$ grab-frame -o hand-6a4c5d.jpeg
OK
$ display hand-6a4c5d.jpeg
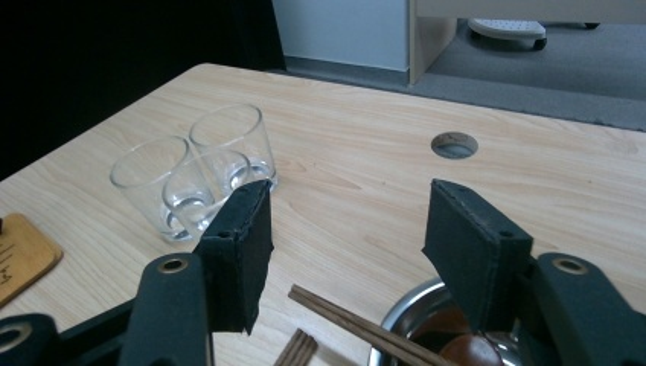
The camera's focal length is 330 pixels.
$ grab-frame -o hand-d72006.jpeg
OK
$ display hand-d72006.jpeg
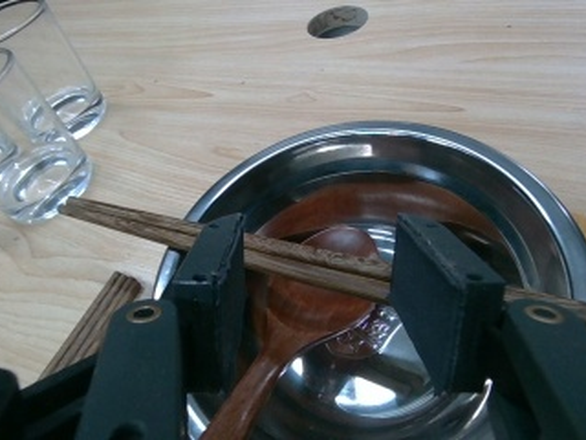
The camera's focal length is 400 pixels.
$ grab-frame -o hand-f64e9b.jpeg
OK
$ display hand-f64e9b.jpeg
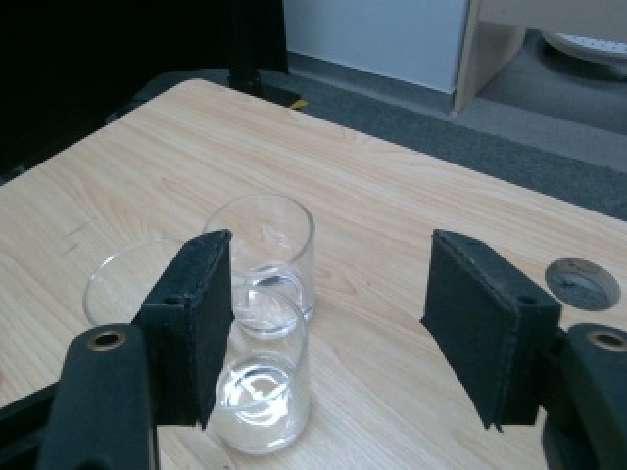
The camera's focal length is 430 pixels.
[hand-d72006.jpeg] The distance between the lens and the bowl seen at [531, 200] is 12.7 cm.
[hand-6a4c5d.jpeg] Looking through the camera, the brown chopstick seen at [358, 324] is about 18.9 cm away.
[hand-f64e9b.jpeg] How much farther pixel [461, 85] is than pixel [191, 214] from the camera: 106.5 cm.
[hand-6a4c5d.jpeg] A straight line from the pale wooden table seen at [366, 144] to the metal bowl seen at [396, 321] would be 24.1 cm long.
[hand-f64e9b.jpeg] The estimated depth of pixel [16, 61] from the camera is 106.4 cm.
